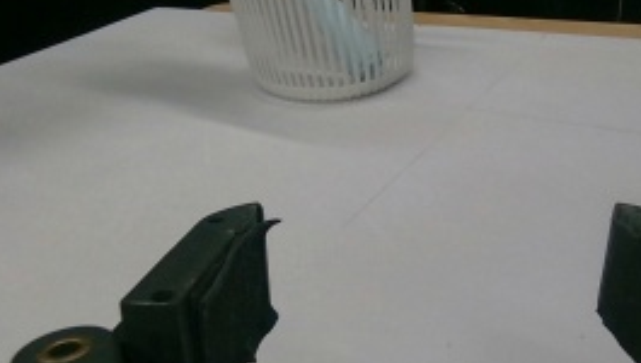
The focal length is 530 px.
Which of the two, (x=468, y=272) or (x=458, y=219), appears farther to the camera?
(x=458, y=219)

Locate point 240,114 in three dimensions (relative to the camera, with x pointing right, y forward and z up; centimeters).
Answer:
(-5.3, 37.7, 4.5)

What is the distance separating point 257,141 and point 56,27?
61.2 cm

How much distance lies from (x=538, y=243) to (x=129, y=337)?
0.585ft

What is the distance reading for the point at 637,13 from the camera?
4.670ft

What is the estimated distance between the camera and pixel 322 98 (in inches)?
14.39

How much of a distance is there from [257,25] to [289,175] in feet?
0.403

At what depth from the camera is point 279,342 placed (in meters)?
0.191

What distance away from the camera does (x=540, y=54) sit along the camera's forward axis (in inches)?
15.01

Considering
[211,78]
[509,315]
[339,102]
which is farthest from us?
[211,78]

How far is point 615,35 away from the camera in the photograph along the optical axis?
41.9 cm

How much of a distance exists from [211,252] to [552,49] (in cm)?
37.7

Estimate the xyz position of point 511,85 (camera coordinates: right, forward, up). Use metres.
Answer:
(0.128, 0.343, 0.064)

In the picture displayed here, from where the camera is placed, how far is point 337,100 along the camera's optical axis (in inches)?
14.50

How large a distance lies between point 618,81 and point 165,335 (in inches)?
13.38

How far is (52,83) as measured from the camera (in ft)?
1.679

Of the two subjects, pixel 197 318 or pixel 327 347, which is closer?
pixel 197 318

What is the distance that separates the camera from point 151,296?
0.071 m

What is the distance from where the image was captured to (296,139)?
330mm

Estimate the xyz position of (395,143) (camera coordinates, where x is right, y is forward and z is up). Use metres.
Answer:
(0.044, 0.302, 0.021)

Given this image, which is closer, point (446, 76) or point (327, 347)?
point (327, 347)

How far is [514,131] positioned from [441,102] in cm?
6.3

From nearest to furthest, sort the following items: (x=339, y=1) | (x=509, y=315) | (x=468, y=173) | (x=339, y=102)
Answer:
(x=509, y=315)
(x=468, y=173)
(x=339, y=1)
(x=339, y=102)
